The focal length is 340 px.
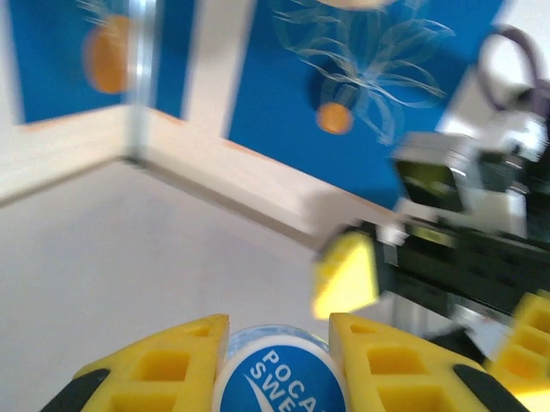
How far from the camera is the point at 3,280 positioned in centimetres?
48.0

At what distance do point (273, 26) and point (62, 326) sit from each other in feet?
2.00

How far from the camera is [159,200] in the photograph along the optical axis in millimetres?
736

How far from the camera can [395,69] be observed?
0.59 meters

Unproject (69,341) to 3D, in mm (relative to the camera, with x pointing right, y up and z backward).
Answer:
(-267, -176, -432)

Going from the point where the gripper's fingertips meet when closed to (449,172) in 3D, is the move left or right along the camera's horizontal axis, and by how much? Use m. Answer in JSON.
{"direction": "right", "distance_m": 0.087}

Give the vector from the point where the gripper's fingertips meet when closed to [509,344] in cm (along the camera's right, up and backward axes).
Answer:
(10.1, -2.6, -5.4)

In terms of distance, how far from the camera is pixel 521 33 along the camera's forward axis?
513mm

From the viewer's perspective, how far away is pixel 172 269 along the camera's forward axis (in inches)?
22.84

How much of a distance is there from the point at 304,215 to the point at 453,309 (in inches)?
22.33

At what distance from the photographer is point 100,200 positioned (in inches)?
26.93

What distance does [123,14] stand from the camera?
0.69m

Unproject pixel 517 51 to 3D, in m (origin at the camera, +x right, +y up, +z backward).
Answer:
(0.378, 0.242, -0.523)

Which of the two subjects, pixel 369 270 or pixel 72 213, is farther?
pixel 72 213

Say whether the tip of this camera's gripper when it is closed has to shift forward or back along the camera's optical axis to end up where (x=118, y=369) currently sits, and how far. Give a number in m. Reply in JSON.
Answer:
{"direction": "back", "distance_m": 0.030}

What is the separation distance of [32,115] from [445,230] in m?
0.69

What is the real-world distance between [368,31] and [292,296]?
19.12 inches

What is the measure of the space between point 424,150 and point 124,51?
75.4 cm

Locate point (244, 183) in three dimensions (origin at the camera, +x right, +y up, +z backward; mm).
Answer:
(-74, 53, -813)

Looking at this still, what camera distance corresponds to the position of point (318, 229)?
2.585ft

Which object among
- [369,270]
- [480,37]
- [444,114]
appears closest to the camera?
[369,270]

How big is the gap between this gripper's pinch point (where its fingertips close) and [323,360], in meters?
0.02

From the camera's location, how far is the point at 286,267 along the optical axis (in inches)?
25.99

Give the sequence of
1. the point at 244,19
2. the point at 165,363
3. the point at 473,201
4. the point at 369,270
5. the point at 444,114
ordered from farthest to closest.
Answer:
the point at 244,19 > the point at 444,114 > the point at 369,270 > the point at 473,201 > the point at 165,363

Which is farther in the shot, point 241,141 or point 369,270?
point 241,141

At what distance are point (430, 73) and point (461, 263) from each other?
0.48 meters

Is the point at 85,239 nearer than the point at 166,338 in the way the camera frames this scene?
No
